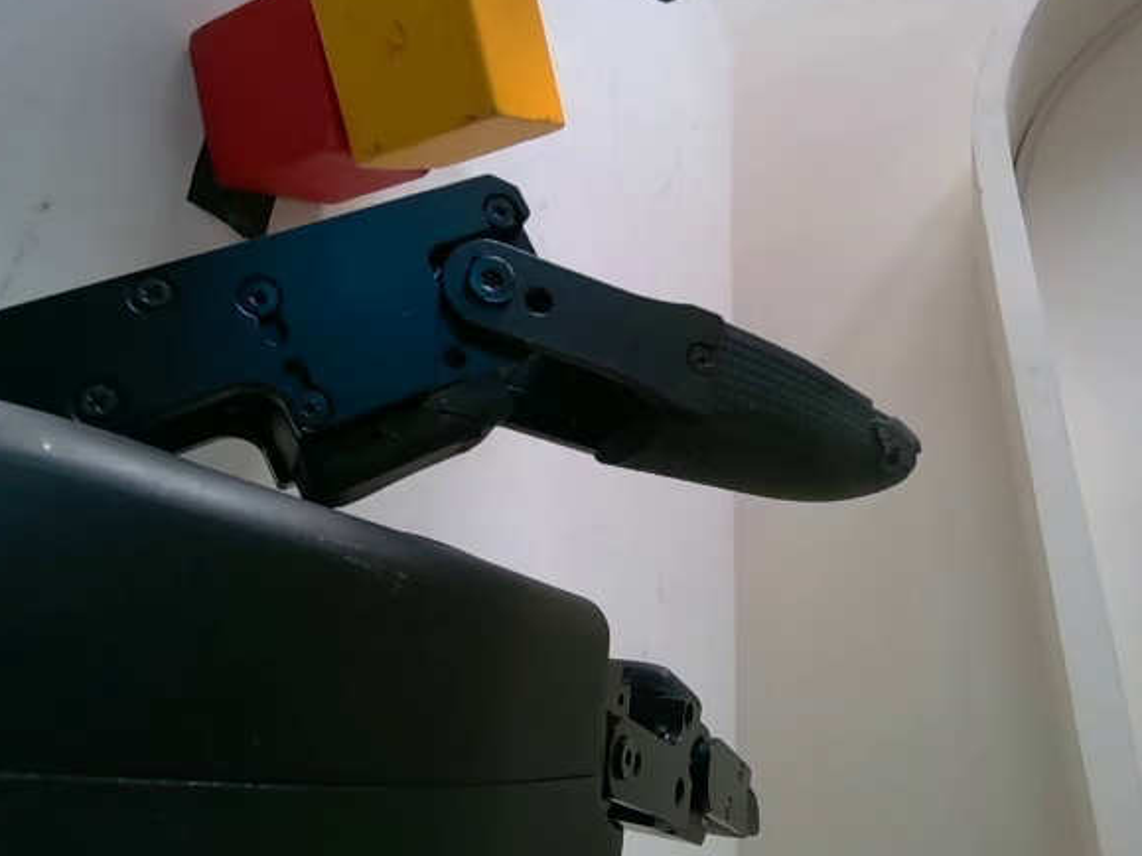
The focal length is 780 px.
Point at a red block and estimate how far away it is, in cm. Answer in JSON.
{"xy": [277, 133], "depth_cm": 22.0}
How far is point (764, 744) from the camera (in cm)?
65.7
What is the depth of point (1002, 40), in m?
0.799
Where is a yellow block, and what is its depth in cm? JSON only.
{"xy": [434, 34], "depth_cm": 19.4}
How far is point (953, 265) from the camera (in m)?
0.803
